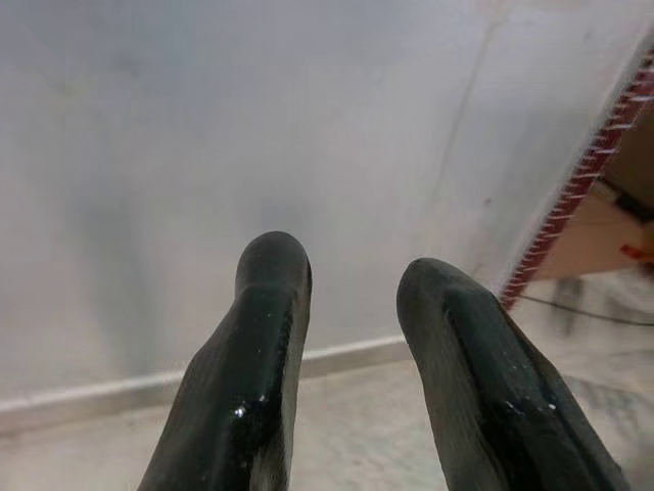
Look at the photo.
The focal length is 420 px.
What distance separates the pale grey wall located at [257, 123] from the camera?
515 mm from the camera.

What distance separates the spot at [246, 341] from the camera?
61 mm from the camera.

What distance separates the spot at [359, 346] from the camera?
877 mm from the camera.

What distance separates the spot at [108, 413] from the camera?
766 mm from the camera.

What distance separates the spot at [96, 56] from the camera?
415 mm from the camera.

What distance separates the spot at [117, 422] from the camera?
800 mm from the camera.

